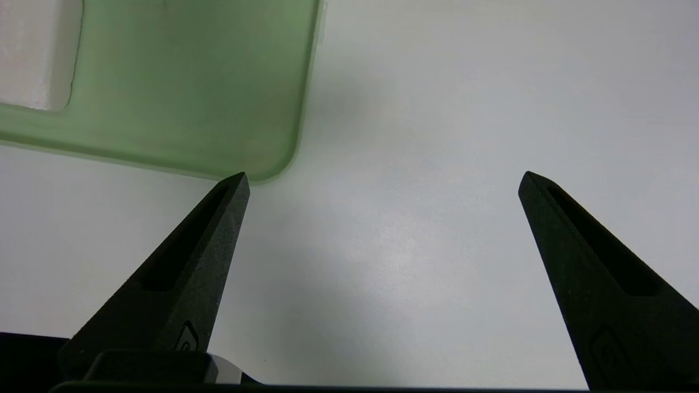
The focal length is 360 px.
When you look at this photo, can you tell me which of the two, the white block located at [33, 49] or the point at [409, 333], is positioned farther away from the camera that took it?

The point at [409, 333].

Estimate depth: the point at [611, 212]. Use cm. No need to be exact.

31 cm.

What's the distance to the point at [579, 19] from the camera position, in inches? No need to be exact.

11 in.

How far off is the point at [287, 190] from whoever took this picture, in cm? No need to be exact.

27 cm.

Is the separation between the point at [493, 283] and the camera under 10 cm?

Nope.

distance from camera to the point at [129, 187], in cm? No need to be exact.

26 cm.

